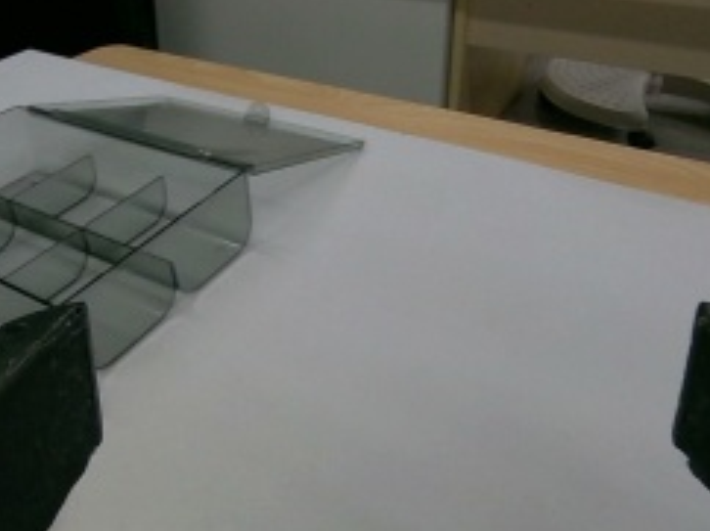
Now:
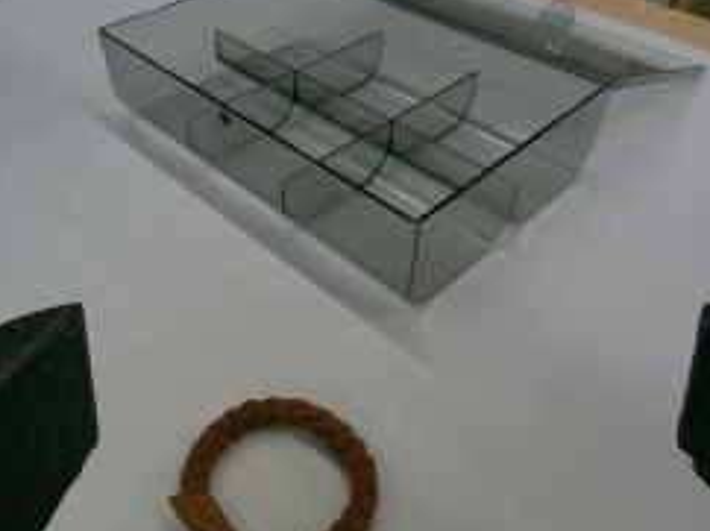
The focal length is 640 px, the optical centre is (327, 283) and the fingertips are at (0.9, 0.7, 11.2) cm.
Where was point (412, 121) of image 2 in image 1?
[105, 225]
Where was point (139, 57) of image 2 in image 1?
out of view
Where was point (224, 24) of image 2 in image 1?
out of view
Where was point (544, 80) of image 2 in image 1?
[205, 175]
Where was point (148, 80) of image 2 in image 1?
out of view
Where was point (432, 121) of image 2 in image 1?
[129, 222]
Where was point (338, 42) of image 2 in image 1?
[57, 168]
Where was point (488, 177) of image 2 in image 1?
[133, 258]
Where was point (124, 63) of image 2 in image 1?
out of view
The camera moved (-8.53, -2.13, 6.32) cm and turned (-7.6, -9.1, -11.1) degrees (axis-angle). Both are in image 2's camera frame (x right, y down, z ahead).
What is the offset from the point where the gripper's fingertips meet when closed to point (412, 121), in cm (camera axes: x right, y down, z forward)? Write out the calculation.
Same point in image 1: (105, 225)
Lens distortion: small
Corrected for the turn = (105, 225) rotated by (7.6, 9.1, 11.1) degrees = (232, 111)
Disparity in x = 232 - 412 = -180 px
Pixels from centre = 232 - 327 = -95 px
Depth = (focal length * move right - pixels from centre * move ahead) / disparity = (640 * (-8.53) - (-95) * 6.32) / (-180) = (-5459.2 - (-600.4)) / (-180) = -4858.8 / (-180) = 27.0 cm
Right of the camera = (x - centre x) * depth / focal length = (412 - 327) * 27.0 / 640 = 3.6 cm
Down from the camera = (y - centre y) * depth / focal length = (121 - 283) * 27.0 / 640 = -6.8 cm
Offset = (right, down, depth) - fingertips = (3.6, -6.8, 27.0) - (0.9, 0.7, 11.2) = (2.7, -7.5, 15.8) cm
Is that point where the fingertips would close? no
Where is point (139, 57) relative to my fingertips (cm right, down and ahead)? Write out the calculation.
Same point in image 1: out of view, so can't triangulate
Depth by eye: about 26.1 cm
Right of the camera = (x - centre x) * depth / focal length = (139 - 327) * 26.1 / 640 = -7.7 cm
Down from the camera = (y - centre y) * depth / focal length = (57 - 283) * 26.1 / 640 = -9.2 cm
Offset = (right, down, depth) - fingertips = (-7.7, -9.2, 26.1) - (0.9, 0.7, 11.2) = (-8.6, -9.9, 14.9) cm
Is that point where the fingertips would close? no
